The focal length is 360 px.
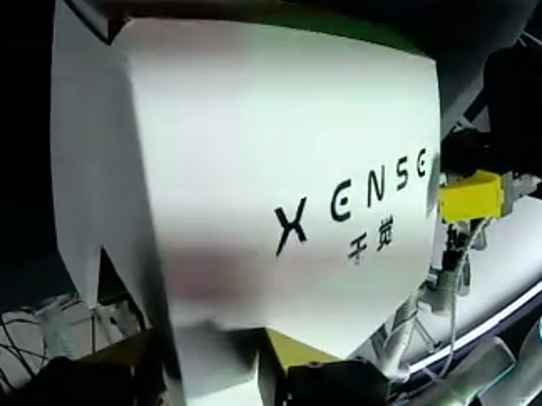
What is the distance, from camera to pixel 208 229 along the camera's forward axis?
84 millimetres

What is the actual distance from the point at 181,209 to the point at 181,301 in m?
0.024

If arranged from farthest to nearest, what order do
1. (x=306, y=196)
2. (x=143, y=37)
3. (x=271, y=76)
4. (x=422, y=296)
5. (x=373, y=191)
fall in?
(x=422, y=296), (x=373, y=191), (x=306, y=196), (x=271, y=76), (x=143, y=37)

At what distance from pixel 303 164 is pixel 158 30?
56 mm

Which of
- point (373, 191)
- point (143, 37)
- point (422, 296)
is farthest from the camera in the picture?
point (422, 296)

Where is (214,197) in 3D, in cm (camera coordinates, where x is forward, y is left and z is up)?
(8.3, 1.3, 0.1)

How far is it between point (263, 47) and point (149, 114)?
1.35 inches

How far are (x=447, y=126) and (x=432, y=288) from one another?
104.7 cm

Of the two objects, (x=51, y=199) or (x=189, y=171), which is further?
(x=51, y=199)

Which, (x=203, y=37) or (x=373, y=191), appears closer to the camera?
(x=203, y=37)

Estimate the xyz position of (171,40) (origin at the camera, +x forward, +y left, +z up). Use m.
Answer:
(0.066, 0.020, 0.034)

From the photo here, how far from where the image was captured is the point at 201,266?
0.279ft

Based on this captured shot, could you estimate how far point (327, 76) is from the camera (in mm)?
103

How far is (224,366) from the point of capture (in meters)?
0.102

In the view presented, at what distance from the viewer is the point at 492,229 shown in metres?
4.034

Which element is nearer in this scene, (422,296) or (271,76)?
(271,76)

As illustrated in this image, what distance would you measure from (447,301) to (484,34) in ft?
4.132

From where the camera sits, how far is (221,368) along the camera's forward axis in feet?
0.331

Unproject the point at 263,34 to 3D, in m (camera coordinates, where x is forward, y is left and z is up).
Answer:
(0.081, 0.001, 0.042)

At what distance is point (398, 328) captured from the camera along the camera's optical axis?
1.375 meters

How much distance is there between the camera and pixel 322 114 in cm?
10.4

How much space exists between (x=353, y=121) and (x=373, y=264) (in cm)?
7.1

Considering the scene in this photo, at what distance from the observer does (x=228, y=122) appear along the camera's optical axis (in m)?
0.080
